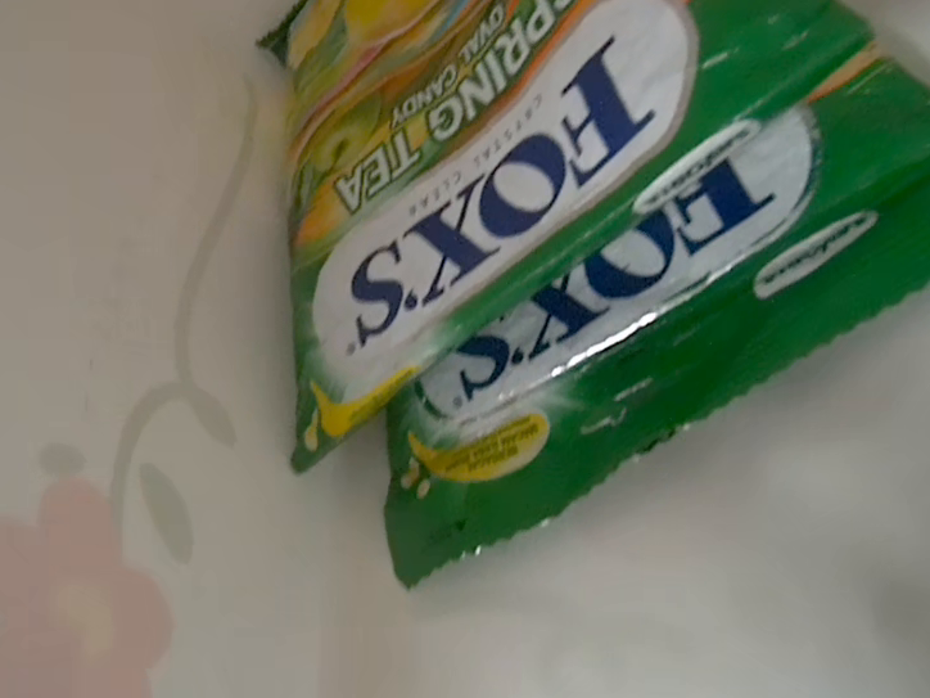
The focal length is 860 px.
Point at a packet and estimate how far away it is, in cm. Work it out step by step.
Position in the image: (854, 196)
Endpoints: (627, 231), (730, 397)
Apparent size = √((730 - 627)² + (397 - 231)²) = 195 px
Real size ≈ 3.3 cm
Distance from the camera = focal length · real size / apparent size = 860 · 3.3 / 195 = 14.6 cm
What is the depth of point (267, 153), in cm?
24.8
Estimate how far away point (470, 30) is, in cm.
19.4
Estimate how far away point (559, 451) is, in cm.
16.8
